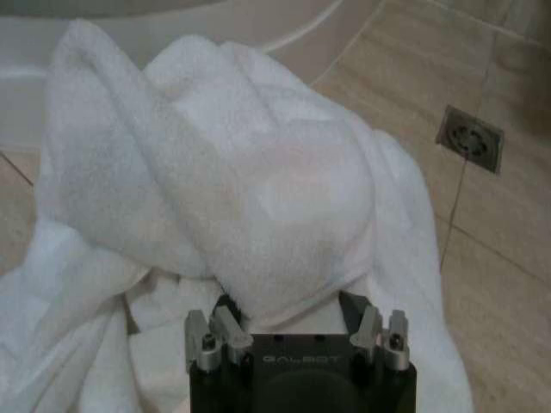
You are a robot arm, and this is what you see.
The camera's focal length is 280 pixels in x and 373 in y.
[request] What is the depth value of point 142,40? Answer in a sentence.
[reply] Seen from the camera, point 142,40 lies at a depth of 32.8cm.
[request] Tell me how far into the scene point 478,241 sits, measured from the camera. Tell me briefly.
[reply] The camera's distance to point 478,241 comes out to 31.9cm.
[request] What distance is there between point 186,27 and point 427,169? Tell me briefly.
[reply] Point 186,27 and point 427,169 sit about 33.5cm from each other.
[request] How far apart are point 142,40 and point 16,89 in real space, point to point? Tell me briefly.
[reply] Measured point to point, point 142,40 and point 16,89 are 14.8cm apart.
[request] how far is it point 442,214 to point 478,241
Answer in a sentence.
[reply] In the real scene, point 442,214 and point 478,241 are separated by 4.3cm, point to point.
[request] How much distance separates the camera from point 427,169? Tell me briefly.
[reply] Along the camera's viewing axis, point 427,169 is 36.8cm out.
